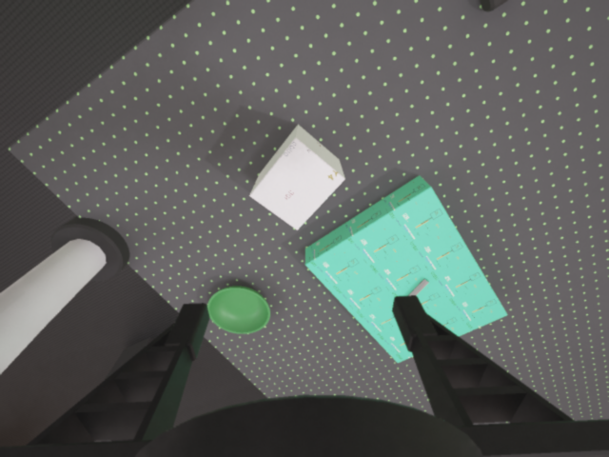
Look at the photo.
Distance of the bowl at (239,309) from the lens (centimeters)? -> 44.5 centimetres
How far is the box at (298,178) from me, looking through this camera (centimeters)? -> 27.6 centimetres
I'd like the distance from the camera to the spot at pixel (469,24). Answer in centimeters. -> 27.1 centimetres
From the camera, how far is the spot at pixel (532,271) (centimeters)? -> 40.8 centimetres
Give me the range from the camera to the spot at pixel (571,129). Answer in centimeters. -> 31.5 centimetres
Would you say the spot at pixel (14,234) or the spot at pixel (170,138) is farther from the camera? -> the spot at pixel (14,234)
Please give distance of the bowl at (239,309) from the box at (298,178). Answer in centimeters. -> 25.8 centimetres
